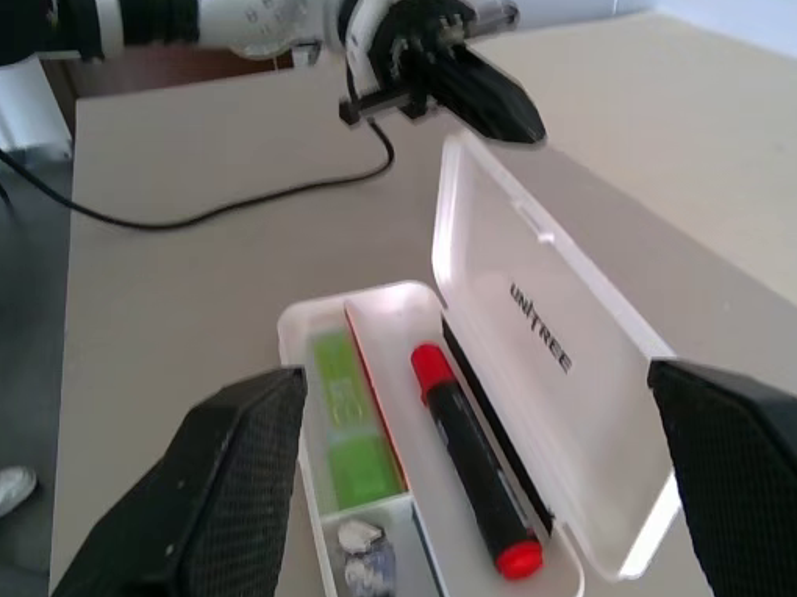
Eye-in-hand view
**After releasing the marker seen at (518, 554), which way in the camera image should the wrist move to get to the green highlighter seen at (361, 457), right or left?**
left

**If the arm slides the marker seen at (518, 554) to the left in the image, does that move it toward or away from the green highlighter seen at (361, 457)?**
toward

